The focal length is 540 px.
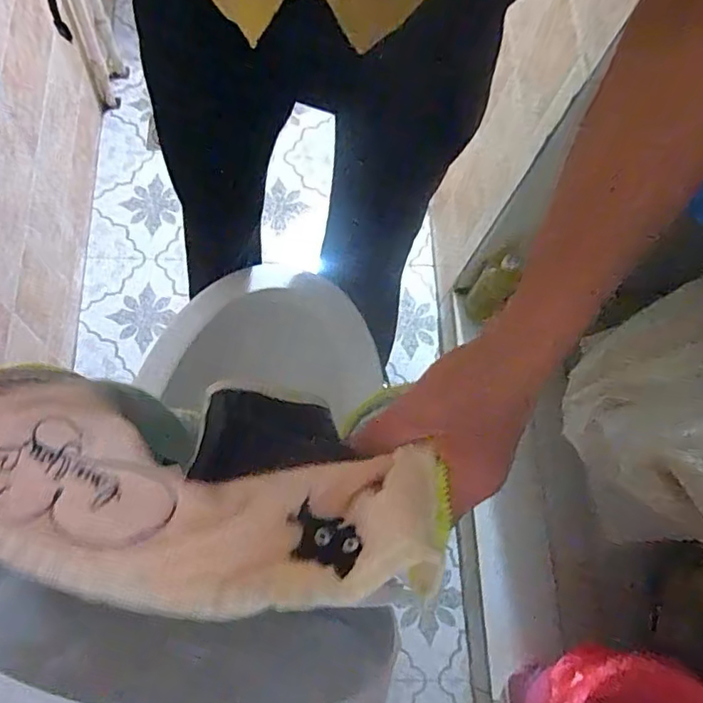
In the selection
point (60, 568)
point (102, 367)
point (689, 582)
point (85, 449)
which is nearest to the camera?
point (60, 568)

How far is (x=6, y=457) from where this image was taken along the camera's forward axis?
240 millimetres

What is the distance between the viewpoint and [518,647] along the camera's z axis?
3.010 ft

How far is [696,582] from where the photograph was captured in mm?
849

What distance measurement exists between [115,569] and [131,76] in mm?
1428

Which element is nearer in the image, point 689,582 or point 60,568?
point 60,568

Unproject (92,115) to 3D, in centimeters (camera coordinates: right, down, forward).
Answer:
(-59.4, -52.0, 122.9)

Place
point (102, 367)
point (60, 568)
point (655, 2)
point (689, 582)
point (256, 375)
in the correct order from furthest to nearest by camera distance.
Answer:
point (102, 367), point (689, 582), point (256, 375), point (655, 2), point (60, 568)

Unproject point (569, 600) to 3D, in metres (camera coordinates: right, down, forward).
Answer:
(0.362, 0.431, 0.940)

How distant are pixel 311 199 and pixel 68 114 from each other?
55.0 cm

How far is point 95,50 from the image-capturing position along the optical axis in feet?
3.922

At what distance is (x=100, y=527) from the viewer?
22.0 centimetres

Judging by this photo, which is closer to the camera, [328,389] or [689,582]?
[328,389]

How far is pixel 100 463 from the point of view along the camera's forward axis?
233 mm

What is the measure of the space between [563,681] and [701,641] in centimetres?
22.3

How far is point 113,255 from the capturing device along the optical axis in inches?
46.92

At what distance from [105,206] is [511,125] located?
33.67 inches

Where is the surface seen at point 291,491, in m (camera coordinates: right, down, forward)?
(-0.031, 0.069, 0.256)

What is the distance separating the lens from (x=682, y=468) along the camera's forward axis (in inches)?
28.08

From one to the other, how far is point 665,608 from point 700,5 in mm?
839

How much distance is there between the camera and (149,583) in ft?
0.701

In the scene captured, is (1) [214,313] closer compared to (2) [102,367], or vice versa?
(1) [214,313]

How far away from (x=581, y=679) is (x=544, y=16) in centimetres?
90.7
